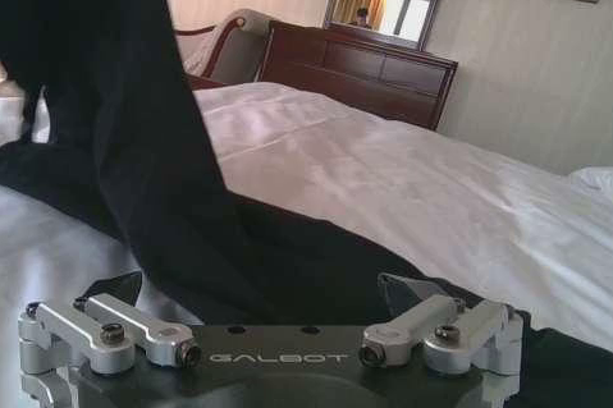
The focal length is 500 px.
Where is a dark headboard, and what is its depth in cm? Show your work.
Location: (387, 81)
Endpoints: (266, 51), (446, 95)
Span in the image = √((446 - 266)² + (95 - 51)²) = 185 px
Actual span ≈ 111.8 cm
Depth = focal length × actual span / span in the image = 500 × 111.8 / 185 = 302.2 cm
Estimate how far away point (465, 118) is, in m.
3.243
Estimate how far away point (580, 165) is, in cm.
303.2
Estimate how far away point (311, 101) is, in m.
1.389
